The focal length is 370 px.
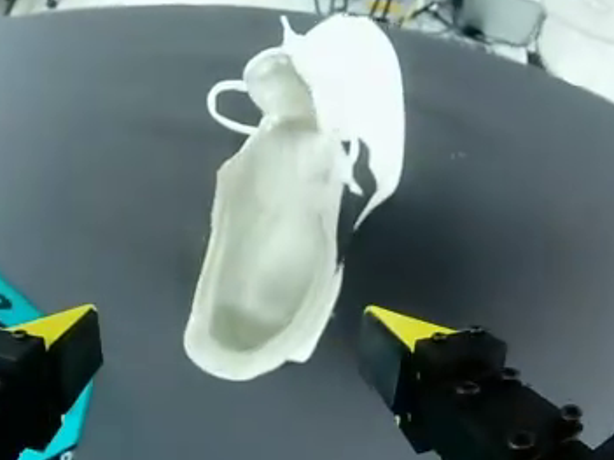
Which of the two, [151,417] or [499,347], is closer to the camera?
[499,347]

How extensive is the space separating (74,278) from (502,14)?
1131 mm

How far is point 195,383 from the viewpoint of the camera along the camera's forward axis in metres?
0.306

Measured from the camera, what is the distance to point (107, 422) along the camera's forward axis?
1.029 feet

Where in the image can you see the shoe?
(287, 217)

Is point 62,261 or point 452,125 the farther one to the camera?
point 62,261

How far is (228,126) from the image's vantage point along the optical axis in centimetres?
32.5

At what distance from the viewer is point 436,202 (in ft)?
0.960

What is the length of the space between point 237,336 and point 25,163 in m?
0.376

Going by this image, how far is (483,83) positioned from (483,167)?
79 millimetres

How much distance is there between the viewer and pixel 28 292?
0.344 m

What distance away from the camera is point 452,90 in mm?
299

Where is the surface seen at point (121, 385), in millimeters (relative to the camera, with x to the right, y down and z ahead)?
(-175, 165, 316)

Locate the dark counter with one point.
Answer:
(550, 270)

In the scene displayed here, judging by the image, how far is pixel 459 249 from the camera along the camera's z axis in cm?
28.6

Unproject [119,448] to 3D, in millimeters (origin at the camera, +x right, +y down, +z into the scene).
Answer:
(-180, 245, 309)

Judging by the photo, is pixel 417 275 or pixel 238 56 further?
pixel 238 56

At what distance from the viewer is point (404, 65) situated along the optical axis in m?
0.307

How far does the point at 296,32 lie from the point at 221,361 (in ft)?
0.971
